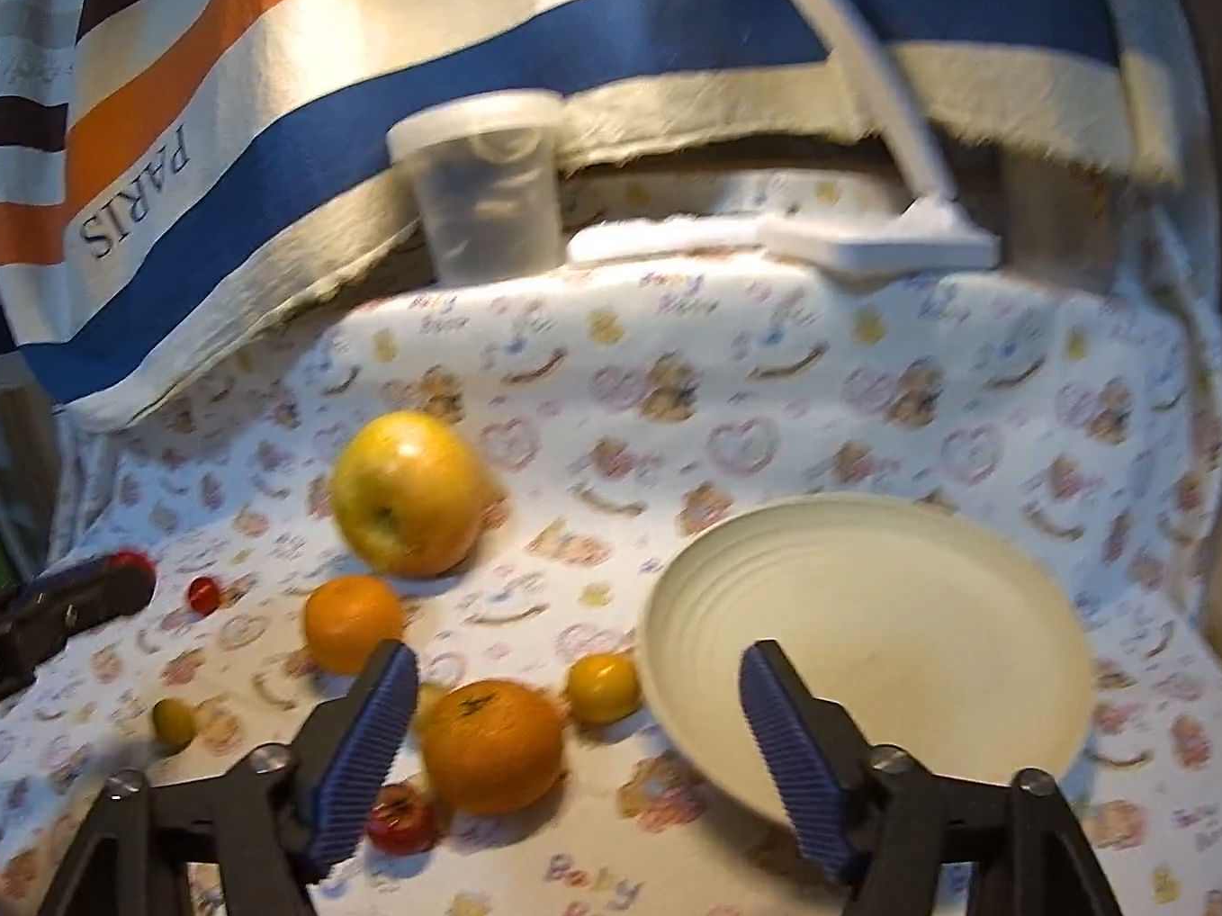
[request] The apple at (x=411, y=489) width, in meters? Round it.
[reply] I'd put it at 0.09 m.
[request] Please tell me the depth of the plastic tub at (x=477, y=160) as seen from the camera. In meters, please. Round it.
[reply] Maybe 0.25 m.
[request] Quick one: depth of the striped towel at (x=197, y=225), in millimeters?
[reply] 258 mm from the camera.
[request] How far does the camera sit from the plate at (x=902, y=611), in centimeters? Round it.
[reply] Estimated at 22 cm.
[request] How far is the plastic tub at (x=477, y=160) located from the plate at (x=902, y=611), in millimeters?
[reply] 308 mm or so.
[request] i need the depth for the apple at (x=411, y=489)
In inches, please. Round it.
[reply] It's roughly 10 in from the lens.
